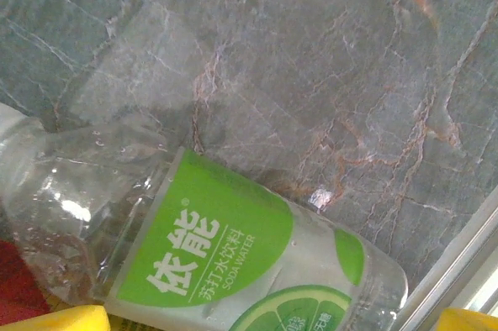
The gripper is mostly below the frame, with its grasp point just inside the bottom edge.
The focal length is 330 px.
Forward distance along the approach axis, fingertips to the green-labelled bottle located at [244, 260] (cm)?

1.5cm or so.

